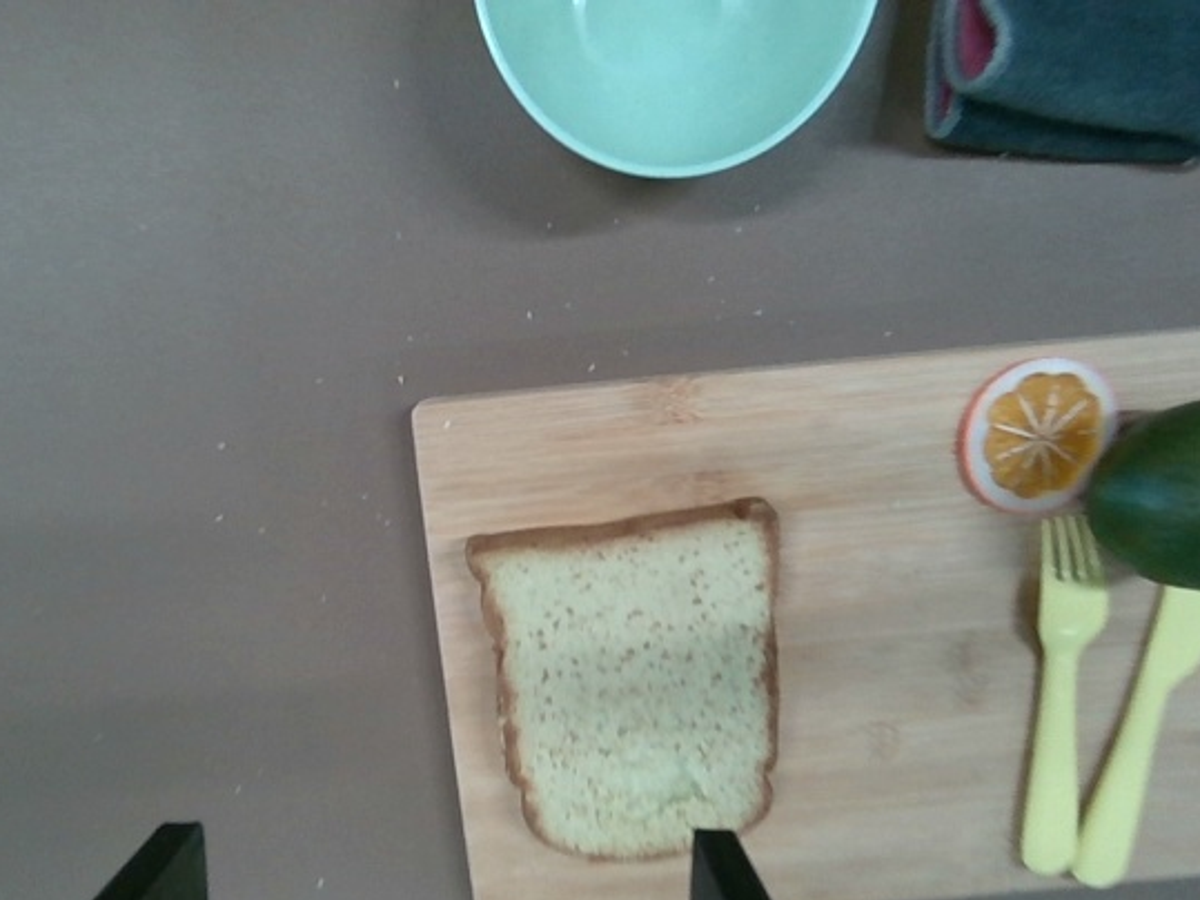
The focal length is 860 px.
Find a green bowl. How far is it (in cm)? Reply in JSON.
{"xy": [653, 87], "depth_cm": 29.0}
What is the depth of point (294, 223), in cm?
31.6
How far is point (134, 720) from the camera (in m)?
0.368
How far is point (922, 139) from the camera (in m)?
0.308
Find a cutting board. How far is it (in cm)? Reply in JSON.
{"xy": [905, 580], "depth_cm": 33.8}
